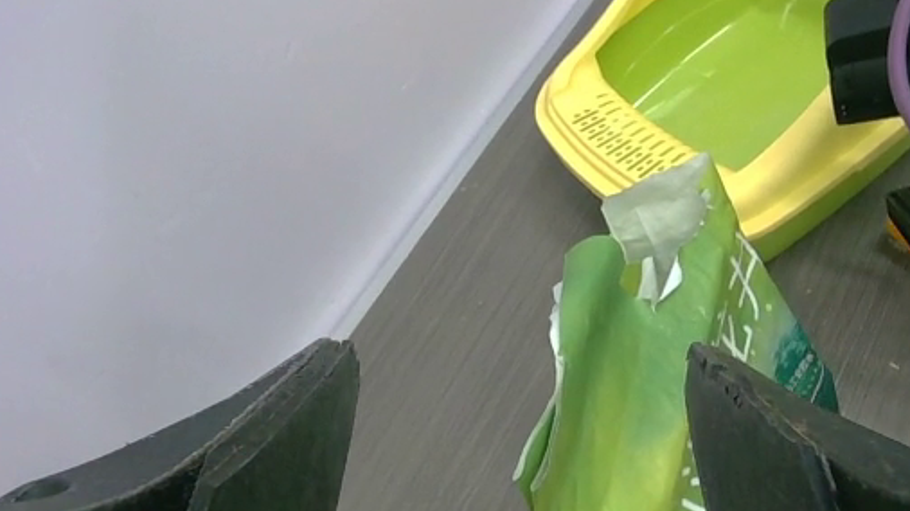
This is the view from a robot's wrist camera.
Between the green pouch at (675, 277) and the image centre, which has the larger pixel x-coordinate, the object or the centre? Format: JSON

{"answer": "the object"}

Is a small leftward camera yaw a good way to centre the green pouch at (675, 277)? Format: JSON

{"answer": "no"}

